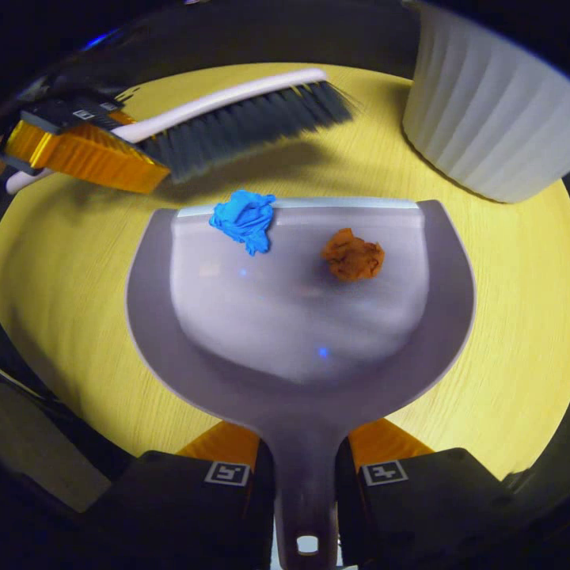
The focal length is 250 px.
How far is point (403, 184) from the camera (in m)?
0.207
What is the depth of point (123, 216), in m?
0.224
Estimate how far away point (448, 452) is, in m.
0.065
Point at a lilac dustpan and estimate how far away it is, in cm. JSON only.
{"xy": [301, 340], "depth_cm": 16.1}
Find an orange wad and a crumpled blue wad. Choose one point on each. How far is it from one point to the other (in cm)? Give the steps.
Orange wad: at (353, 255), depth ≈ 16.3 cm
Crumpled blue wad: at (245, 220), depth ≈ 16.3 cm
Difference across the image ≈ 7.7 cm
Depth difference = 16.3 - 16.3 = 0.0 cm
Straight-line distance = √(difference across the image² + depth difference²) = √(7.7² + 0.0²) = 7.7 cm
